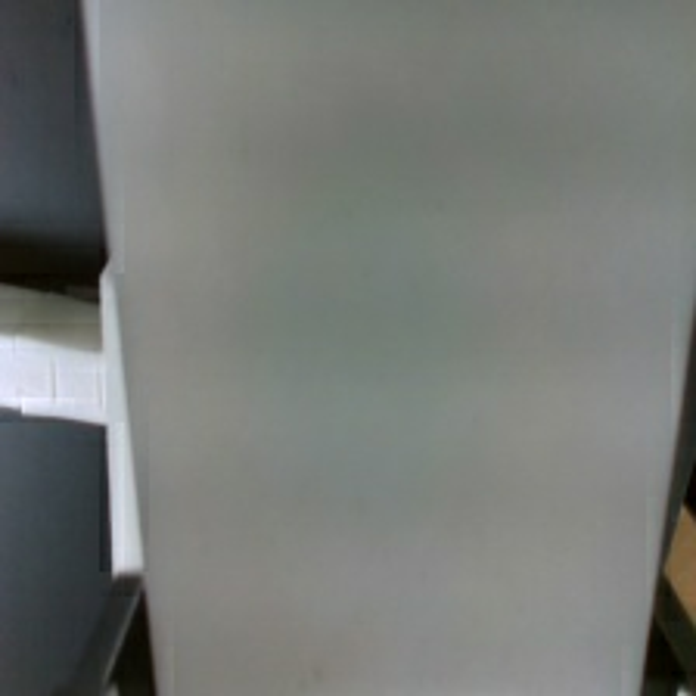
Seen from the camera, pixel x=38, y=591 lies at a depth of 28.0 cm.
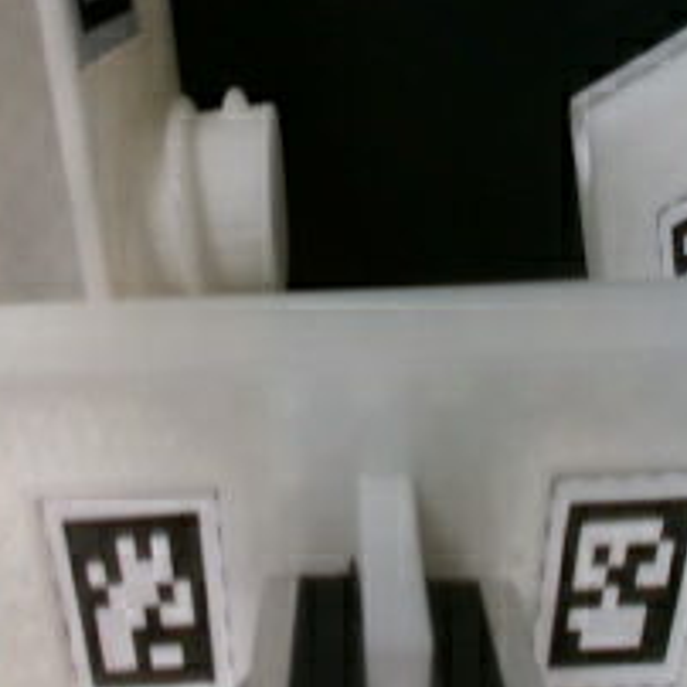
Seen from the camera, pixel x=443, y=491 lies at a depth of 7.3 cm.
